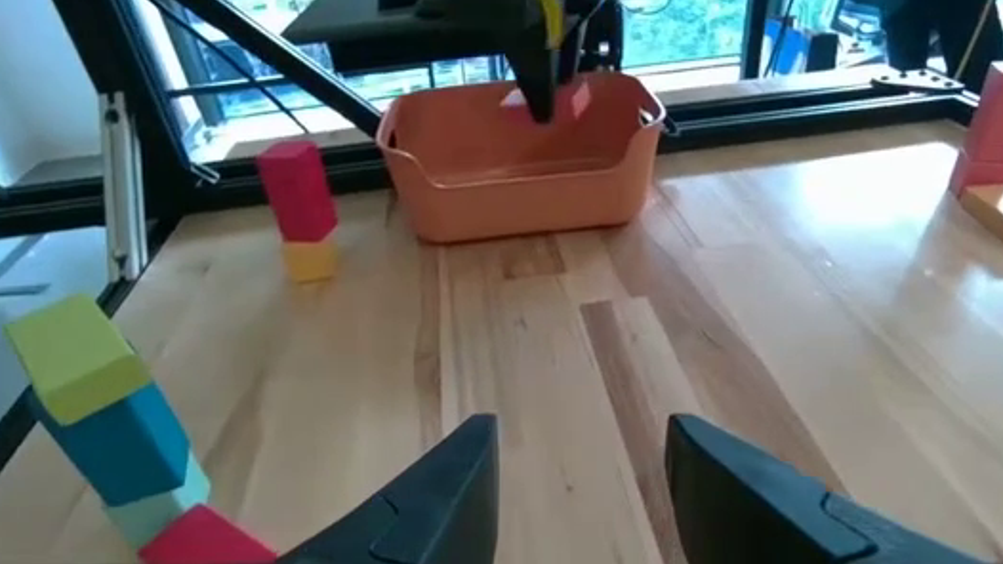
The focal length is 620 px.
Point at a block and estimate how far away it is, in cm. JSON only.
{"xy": [86, 370], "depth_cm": 20.3}
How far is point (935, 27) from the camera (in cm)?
233.5
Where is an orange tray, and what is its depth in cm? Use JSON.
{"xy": [489, 162], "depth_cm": 54.7}
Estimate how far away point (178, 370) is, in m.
0.372
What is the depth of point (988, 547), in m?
0.243
